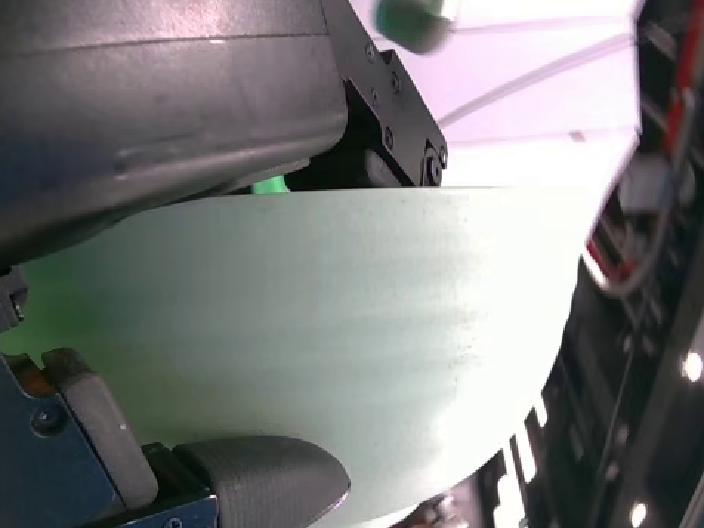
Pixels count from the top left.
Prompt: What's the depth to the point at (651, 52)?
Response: 423.3 centimeters

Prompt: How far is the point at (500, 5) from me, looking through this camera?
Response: 177.1 centimeters

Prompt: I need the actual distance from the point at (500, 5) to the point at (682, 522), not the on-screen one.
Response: 354.6 centimeters

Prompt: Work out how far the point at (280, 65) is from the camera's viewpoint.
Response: 6.6 centimeters

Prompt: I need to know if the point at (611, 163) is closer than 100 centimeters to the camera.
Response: no

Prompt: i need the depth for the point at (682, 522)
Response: 364.0 centimeters

